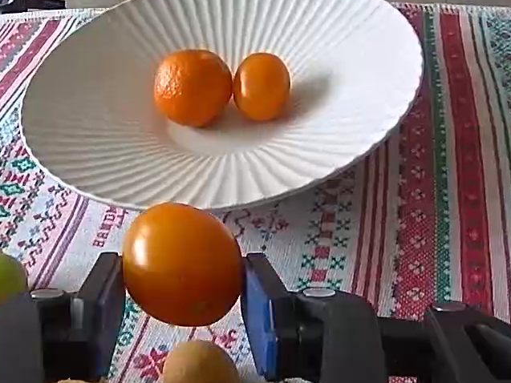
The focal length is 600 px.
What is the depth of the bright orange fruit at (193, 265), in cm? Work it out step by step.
Real size: about 2.3 cm
Opposite edges: (123, 265), (241, 265)
Size in the image = 241 - 123 = 118 px
Distance from the camera = focal length * real size / size in the image = 600 * 2.3 / 118 = 11.7 cm
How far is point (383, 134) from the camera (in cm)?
18.0
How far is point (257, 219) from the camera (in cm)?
20.4
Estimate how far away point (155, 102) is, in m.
0.26
